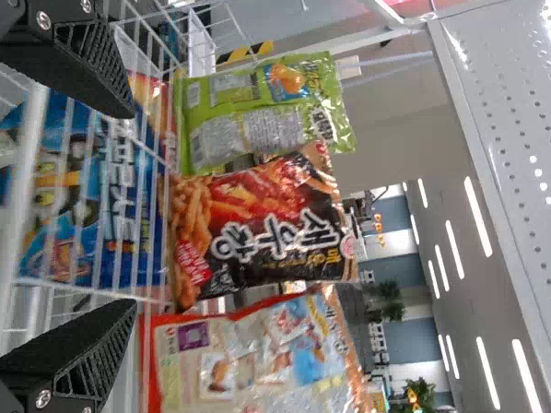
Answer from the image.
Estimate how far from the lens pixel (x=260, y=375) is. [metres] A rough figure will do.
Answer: 0.33m
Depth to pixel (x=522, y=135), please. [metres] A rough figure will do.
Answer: 0.39m
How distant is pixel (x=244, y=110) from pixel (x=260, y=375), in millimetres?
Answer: 299mm
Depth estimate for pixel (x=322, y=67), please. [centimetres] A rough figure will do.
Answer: 48cm
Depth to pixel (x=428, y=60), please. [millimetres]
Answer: 1591mm
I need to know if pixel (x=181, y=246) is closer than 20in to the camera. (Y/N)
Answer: Y
